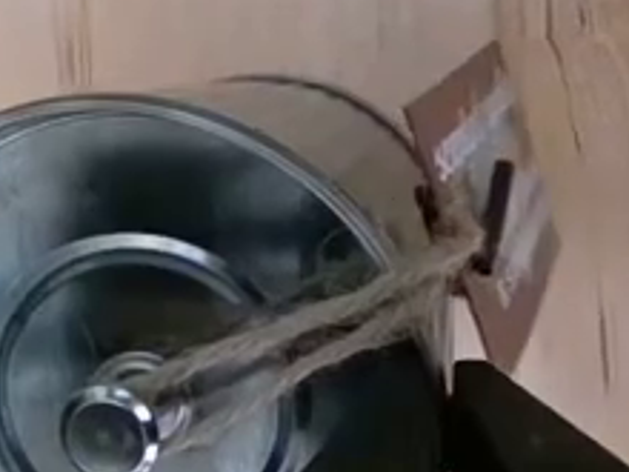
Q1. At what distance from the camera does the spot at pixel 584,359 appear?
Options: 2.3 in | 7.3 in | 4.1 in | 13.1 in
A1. 7.3 in

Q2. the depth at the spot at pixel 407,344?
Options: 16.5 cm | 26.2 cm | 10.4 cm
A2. 10.4 cm

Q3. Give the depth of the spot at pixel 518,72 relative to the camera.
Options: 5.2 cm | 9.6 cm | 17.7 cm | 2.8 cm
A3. 17.7 cm

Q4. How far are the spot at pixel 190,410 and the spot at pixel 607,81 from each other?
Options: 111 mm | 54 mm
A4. 111 mm

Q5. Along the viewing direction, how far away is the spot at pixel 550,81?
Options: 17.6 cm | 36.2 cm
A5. 17.6 cm

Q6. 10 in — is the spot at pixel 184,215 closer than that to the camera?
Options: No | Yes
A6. Yes

